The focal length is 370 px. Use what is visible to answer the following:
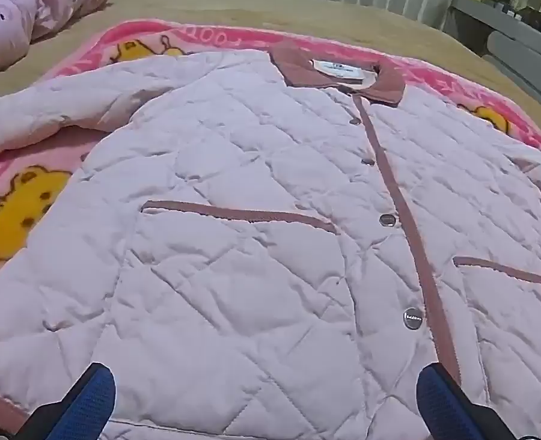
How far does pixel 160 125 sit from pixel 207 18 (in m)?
0.722

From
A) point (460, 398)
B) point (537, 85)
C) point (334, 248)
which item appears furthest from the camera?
point (537, 85)

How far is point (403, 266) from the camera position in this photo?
26.2 centimetres

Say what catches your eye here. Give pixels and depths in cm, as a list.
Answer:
- pale pink quilted jacket (264, 246): 25.2 cm
- tan bed (324, 11): 124.6 cm

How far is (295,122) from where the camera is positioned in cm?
43.1

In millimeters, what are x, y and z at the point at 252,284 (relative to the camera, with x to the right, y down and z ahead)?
(-11, 40, 226)

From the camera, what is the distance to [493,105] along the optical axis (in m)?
0.720

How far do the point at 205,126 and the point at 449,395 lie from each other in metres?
0.367

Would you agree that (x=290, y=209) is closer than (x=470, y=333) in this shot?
No

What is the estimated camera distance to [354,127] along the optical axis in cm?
45.0

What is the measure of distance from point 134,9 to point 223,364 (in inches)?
47.86

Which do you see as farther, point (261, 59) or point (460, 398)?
point (261, 59)

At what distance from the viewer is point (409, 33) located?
4.062 ft

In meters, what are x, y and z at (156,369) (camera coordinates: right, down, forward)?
(-0.058, 0.074, 0.169)

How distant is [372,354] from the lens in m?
0.195

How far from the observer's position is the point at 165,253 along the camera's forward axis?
237mm

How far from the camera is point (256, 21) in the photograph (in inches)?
37.72

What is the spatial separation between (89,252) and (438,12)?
3233 millimetres
